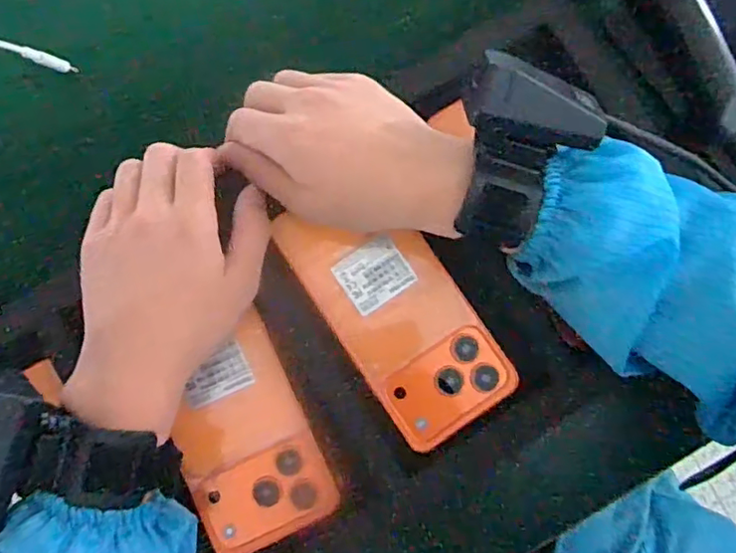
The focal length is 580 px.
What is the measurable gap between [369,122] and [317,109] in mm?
28

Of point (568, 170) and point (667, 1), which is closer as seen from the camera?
point (568, 170)

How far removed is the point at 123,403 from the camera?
0.920 ft

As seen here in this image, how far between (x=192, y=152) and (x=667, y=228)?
24.7 centimetres

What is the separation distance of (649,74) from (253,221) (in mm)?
262

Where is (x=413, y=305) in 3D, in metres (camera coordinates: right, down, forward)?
(0.027, 0.017, 0.347)

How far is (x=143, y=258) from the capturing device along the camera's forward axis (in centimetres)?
29.3

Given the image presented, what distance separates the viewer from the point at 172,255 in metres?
0.294

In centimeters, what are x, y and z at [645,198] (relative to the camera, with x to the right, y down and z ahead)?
(13.5, -3.8, 28.3)

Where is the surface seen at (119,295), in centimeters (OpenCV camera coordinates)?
(-12.4, 1.0, 29.2)

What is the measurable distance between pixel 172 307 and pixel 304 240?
3.68 inches

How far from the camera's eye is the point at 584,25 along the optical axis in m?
0.370

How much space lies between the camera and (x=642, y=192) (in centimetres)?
28.4

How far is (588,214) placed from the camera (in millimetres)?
285

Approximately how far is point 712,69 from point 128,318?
14.01 inches

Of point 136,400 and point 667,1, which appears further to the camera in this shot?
point 667,1

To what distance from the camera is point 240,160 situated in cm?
32.3

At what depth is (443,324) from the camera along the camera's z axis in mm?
344

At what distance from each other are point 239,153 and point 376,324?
125mm

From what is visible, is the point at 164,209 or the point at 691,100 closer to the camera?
the point at 164,209

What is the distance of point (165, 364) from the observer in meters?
0.293
